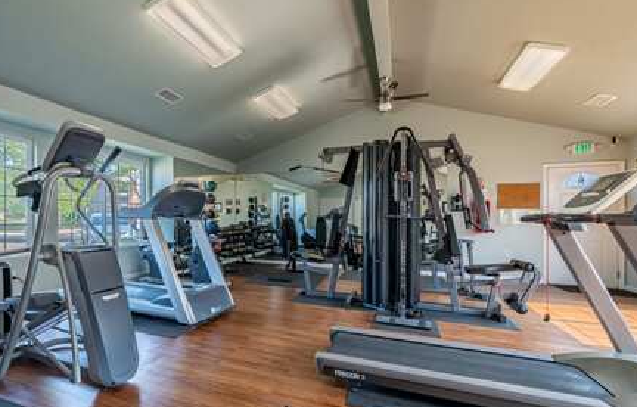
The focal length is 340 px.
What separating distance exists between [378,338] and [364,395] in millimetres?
601

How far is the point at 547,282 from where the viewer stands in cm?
700

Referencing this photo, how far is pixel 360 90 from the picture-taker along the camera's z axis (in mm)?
6914

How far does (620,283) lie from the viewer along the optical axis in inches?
268

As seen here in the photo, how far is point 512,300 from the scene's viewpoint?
4.33 meters

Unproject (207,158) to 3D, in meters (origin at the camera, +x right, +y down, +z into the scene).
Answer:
(-2.55, -0.99, 7.29)

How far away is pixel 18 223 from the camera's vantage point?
151 inches

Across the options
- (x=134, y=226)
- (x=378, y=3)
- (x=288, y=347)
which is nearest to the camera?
(x=288, y=347)

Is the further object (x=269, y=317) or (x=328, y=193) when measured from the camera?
(x=328, y=193)

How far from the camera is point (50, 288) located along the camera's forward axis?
3.91 metres

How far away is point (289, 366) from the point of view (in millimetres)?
2642

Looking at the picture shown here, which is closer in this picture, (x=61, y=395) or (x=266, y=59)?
(x=61, y=395)

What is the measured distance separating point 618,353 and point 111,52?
4.81 m

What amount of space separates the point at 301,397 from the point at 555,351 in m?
2.49

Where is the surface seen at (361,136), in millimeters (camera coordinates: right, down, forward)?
(805, -1459, 7853)

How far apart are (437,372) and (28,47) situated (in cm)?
429

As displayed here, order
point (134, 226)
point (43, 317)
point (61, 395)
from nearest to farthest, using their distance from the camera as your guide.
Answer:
point (61, 395) < point (43, 317) < point (134, 226)

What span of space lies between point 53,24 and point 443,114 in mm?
6701

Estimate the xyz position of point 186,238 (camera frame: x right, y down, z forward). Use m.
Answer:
(-2.44, 0.63, 5.86)

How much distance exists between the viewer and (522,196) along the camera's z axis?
23.3 feet

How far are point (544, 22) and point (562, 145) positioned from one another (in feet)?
12.4

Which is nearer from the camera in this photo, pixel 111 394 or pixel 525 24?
pixel 111 394

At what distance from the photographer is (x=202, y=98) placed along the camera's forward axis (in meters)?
4.84
